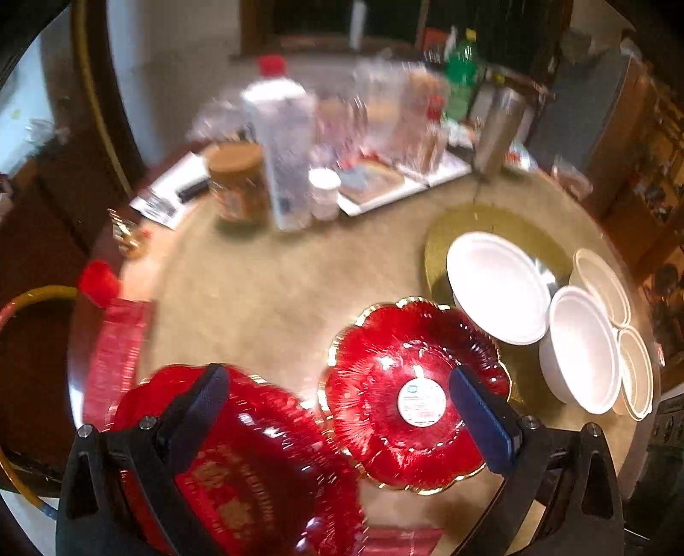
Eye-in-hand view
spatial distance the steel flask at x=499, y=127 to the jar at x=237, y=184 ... 44.7 centimeters
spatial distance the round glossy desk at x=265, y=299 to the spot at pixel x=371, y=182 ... 20.8 centimeters
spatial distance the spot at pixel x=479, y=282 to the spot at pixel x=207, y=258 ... 32.1 centimeters
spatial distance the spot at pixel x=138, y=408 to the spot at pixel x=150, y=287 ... 18.3 centimeters
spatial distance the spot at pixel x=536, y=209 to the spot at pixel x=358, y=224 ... 41.3 centimeters
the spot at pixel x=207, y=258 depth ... 29.8 centimeters
